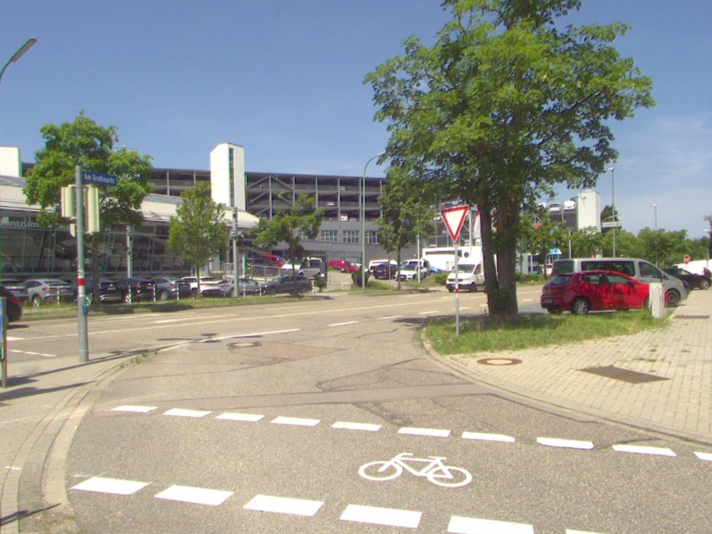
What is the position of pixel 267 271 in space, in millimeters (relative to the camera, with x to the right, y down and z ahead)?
(-7745, 347, 52116)

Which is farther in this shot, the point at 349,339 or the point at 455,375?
the point at 349,339

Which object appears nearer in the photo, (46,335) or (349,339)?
(349,339)

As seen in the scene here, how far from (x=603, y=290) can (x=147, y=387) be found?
15.7m

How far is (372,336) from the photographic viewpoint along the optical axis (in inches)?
613

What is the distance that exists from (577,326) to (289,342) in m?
6.81

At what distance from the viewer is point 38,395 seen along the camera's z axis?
773 cm

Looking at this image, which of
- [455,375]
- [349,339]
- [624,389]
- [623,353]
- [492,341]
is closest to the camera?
[624,389]

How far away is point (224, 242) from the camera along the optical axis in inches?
1375

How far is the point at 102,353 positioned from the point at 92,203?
2.96 meters

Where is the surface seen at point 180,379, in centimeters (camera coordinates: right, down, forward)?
(-268, 165, 902)

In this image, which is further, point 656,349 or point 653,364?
point 656,349

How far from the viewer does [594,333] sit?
44.7ft

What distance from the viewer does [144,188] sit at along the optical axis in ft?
79.6

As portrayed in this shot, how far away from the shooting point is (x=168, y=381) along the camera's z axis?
28.9 feet

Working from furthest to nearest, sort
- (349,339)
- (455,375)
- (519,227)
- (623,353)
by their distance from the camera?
1. (519,227)
2. (349,339)
3. (623,353)
4. (455,375)

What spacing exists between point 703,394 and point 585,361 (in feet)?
8.85

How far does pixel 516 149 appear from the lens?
42.6 feet

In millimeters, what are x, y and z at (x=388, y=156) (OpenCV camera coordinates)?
(950, -3134, 17825)

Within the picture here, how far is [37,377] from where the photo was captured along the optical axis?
355 inches

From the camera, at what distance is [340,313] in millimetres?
24311

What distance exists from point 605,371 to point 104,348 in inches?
395

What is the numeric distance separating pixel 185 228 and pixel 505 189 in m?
23.8
